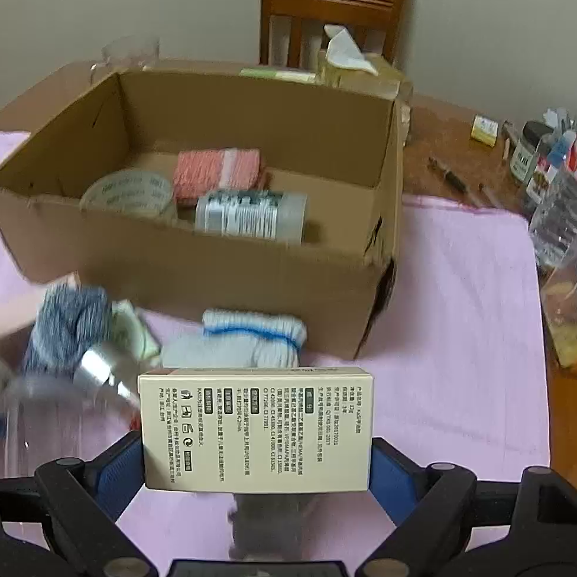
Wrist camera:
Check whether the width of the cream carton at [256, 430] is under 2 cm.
No

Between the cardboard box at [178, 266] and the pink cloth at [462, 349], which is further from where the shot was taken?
the pink cloth

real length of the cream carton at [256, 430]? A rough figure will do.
around 7 cm

